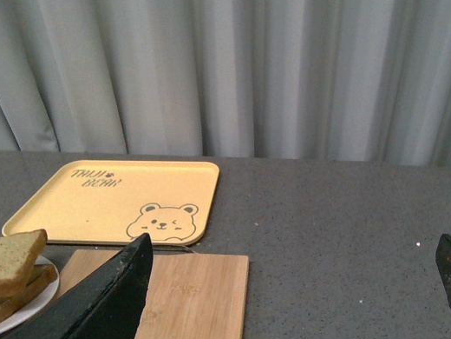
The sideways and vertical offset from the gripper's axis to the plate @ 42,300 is 26 cm left and 26 cm down.
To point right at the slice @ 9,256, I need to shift 28 cm left and 21 cm down.
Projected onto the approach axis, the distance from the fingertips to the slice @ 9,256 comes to 20 cm.
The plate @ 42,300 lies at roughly 39 cm from the camera.
